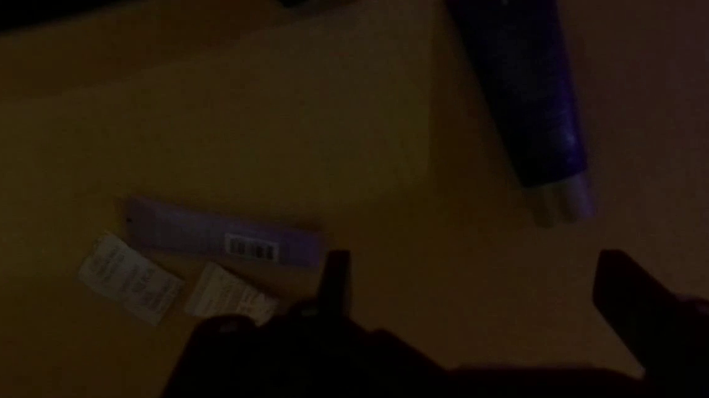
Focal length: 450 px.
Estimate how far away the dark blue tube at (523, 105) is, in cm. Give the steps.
Real span ~ 3.8 cm
Opposite edges: (492, 118), (573, 85)
Span in the image = sqrt((573 - 492)**2 + (118 - 85)**2) = 87 px
Distance = focal length * real span / span in the image = 450 * 3.8 / 87 = 19.7 cm
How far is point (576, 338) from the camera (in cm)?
26.4
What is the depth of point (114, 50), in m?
0.219
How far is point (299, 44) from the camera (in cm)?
21.7
